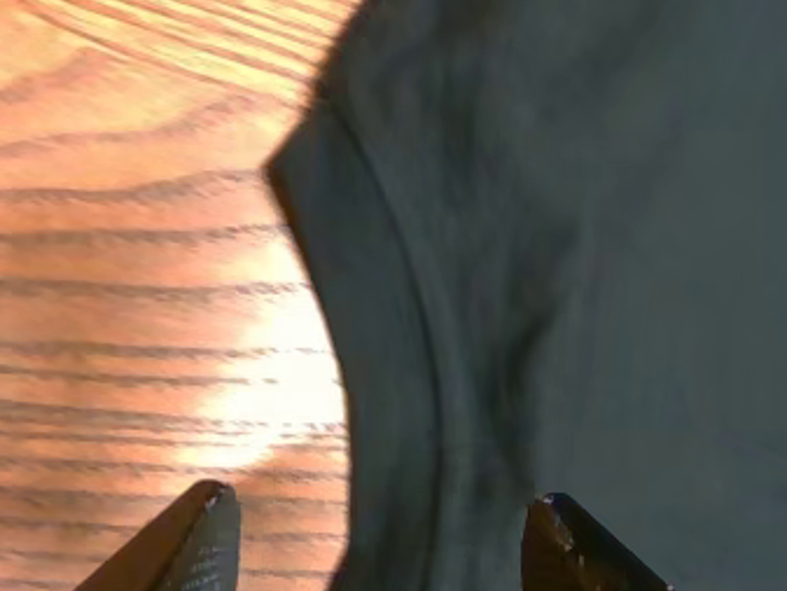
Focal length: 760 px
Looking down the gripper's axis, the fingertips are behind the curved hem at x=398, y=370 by 2.7 inches.
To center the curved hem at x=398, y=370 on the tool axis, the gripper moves 0.1 inches to the right and 1.0 inches down.
